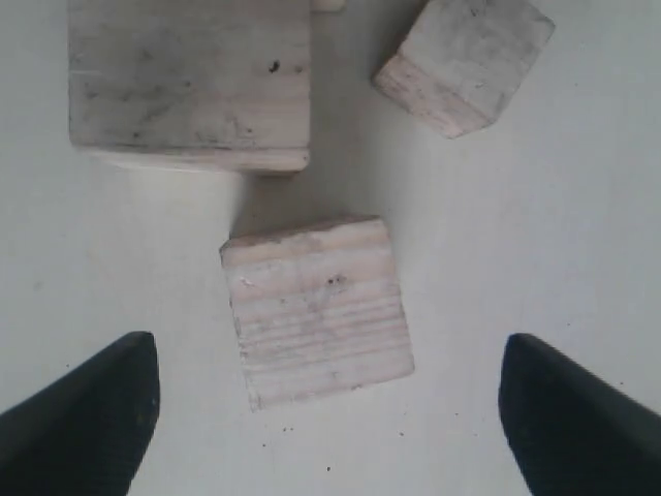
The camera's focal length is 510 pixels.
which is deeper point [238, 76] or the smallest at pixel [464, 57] The smallest at pixel [464, 57].
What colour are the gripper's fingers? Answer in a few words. Dark grey or black
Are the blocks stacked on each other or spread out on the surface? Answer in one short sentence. The blocks are spread out on the surface.
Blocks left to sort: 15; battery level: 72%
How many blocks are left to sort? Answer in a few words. 15 blocks
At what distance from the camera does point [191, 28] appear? 12.9 cm.
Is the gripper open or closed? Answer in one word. Open
